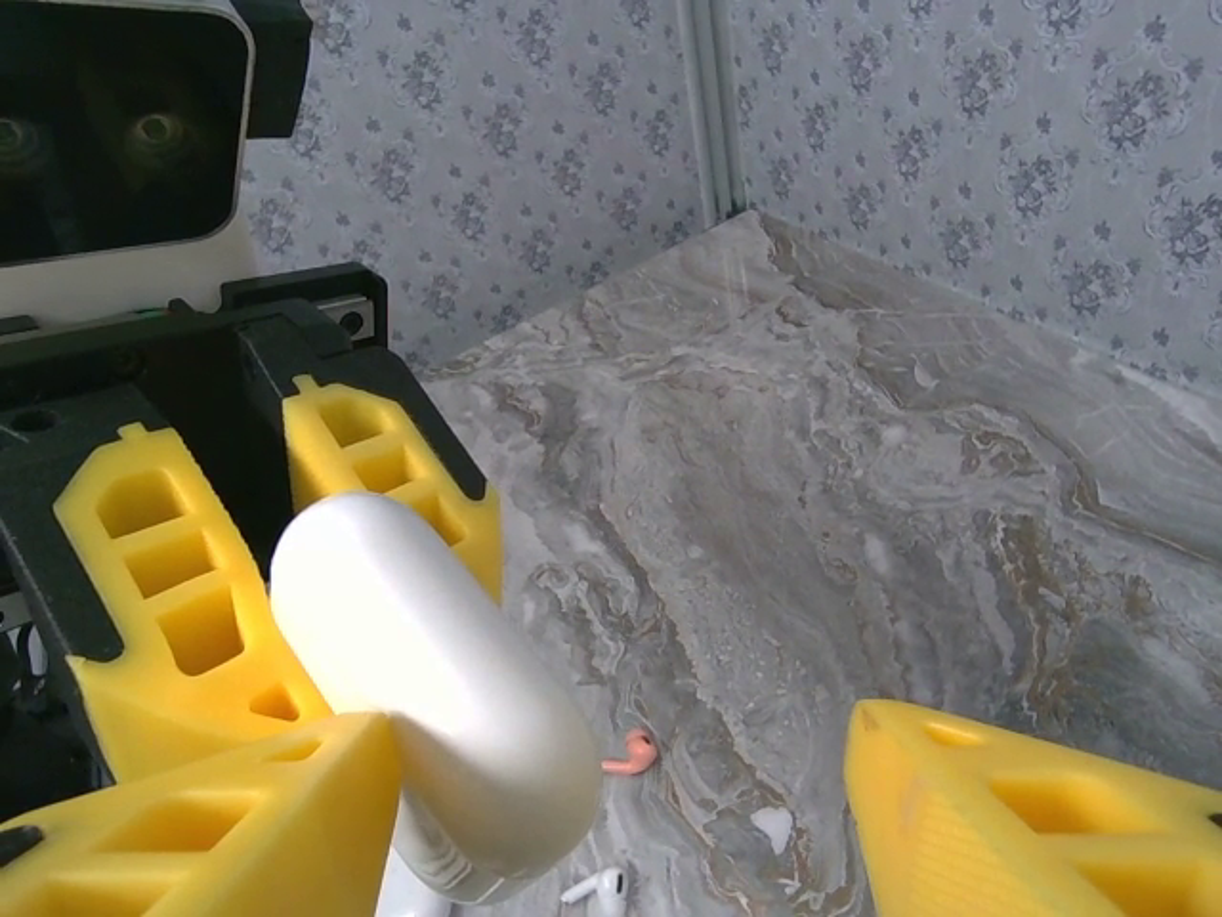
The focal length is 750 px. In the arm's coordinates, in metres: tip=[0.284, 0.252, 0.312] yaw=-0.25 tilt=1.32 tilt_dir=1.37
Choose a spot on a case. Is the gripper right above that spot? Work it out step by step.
Case: pixel (430, 709)
Spot straight below the gripper: (626, 754)
Error right in the image ≈ -0.022 m
Error up in the image ≈ 0.002 m
Image right, in the arm's axes = (cos(yaw), sin(yaw)) = (cos(-0.25), sin(-0.25)) = (0.969, -0.247)
Image up, in the arm's axes = (-sin(yaw), cos(yaw)) = (0.247, 0.969)
Move = error right * image right + error up * image up = -0.022 * (0.969, -0.247) + 0.002 * (0.247, 0.969) = (-0.021, 0.007) m
New position = tip + move = (0.284, 0.252) + (-0.021, 0.007) = (0.263, 0.259) m
Distance to move = sqrt((-0.021)^2 + 0.007^2) = 0.022 m
Lined up (within 0.02 m)? 0.022 >= 0.02, so no
